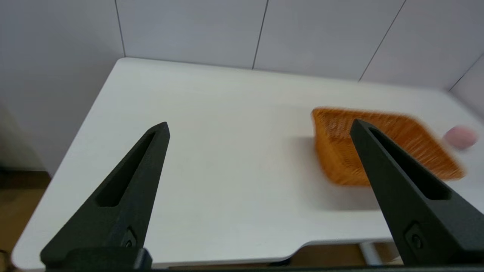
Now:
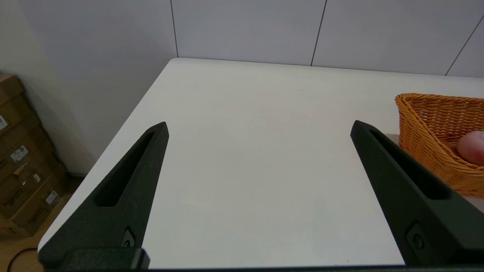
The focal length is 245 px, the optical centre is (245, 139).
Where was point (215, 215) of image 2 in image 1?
[168, 216]
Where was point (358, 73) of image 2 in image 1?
[292, 76]
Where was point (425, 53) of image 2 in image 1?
[345, 61]
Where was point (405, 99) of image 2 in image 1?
[319, 112]
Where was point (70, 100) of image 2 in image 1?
[1, 94]
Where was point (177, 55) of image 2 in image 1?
[125, 55]
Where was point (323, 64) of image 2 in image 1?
[263, 67]
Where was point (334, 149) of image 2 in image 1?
[266, 152]
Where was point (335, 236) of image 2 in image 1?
[261, 223]
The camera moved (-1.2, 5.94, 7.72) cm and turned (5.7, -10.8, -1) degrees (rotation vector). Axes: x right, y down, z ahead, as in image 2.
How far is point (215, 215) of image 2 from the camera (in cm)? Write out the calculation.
Same point in image 1: (168, 216)
Lens distortion: small
Without the rotation = (168, 216) rotated by (-5.7, 10.8, 1) degrees = (213, 239)
Shift in y = 239 - 215 = 24 px
Pixels from centre = 239 - 139 = 100 px
Depth = (focal length × move down - pixels from centre × move ahead) / shift = (245 × 5.94 - 100 × 7.72) / 24 = (1455.3 - 772) / 24 = 683.3 / 24 = 28.5 cm
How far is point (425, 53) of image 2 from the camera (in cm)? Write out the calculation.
Same point in image 1: (345, 61)
Lens distortion: small
Without the rotation = (345, 61) rotated by (-5.7, 10.8, 1) degrees = (402, 83)
Shift in y = 83 - 53 = 30 px
Pixels from centre = 83 - 139 = -56 px
Depth = (focal length × move down - pixels from centre × move ahead) / shift = (245 × 5.94 - (-56) × 7.72) / 30 = (1455.3 - (-432.32)) / 30 = 1887.62 / 30 = 62.9 cm
